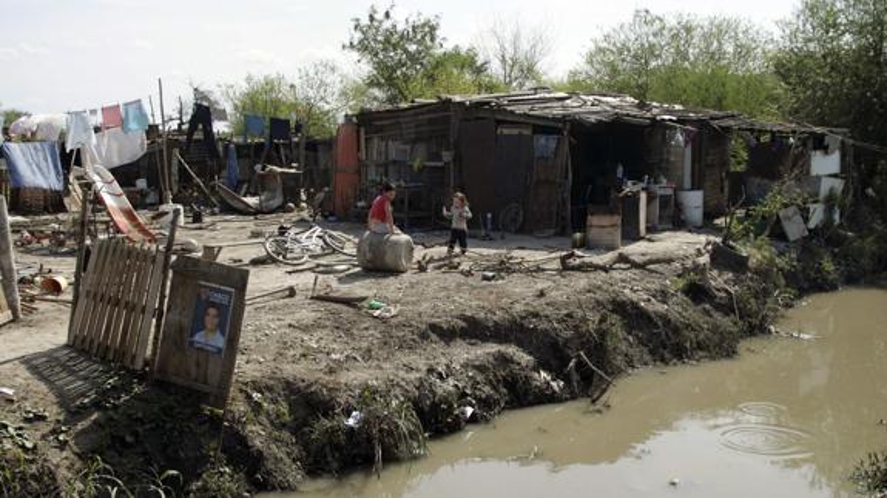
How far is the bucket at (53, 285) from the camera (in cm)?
1081.2
